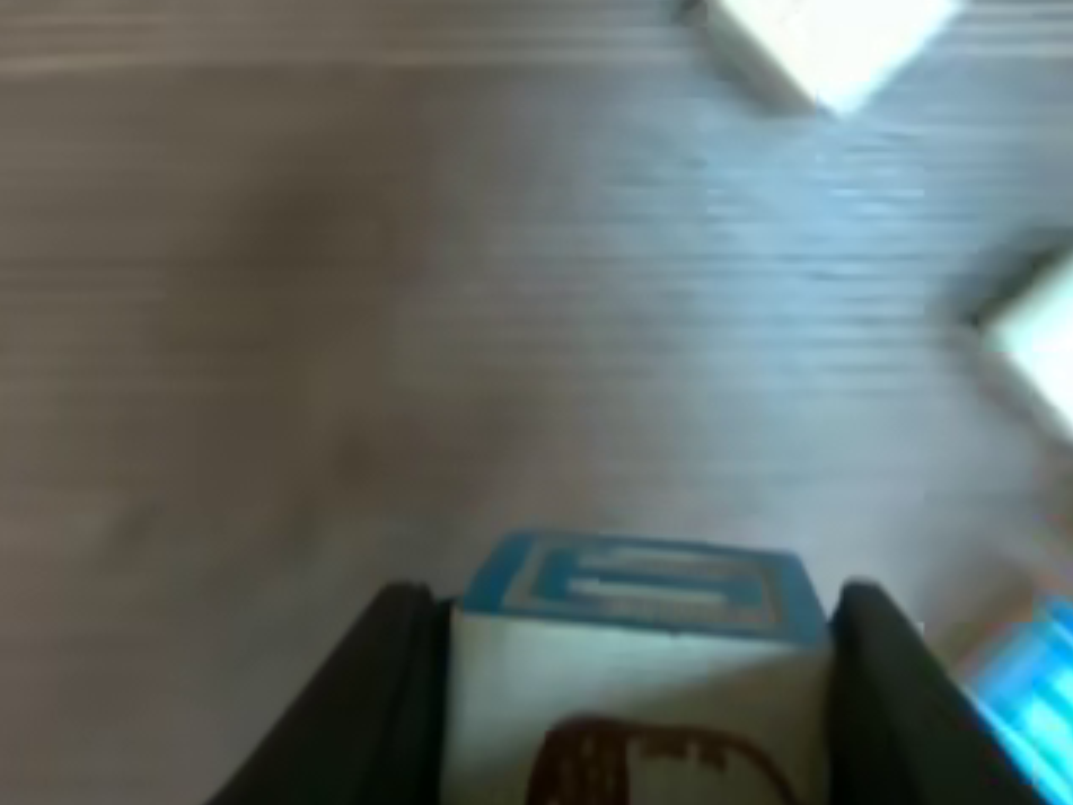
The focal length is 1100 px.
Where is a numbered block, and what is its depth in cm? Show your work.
Location: (641, 657)
Opposite edges: (449, 696), (824, 701)
Size in pixels = √((824 - 449)² + (701 - 696)²) = 375 px
True size ≈ 2.8 cm
Depth = focal length × true size / size in pixels = 1100 × 2.8 / 375 = 8.2 cm
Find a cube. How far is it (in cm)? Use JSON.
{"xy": [827, 1], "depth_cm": 19.6}
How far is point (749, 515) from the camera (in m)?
0.232
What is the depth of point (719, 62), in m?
0.227
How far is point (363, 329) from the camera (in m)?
0.229
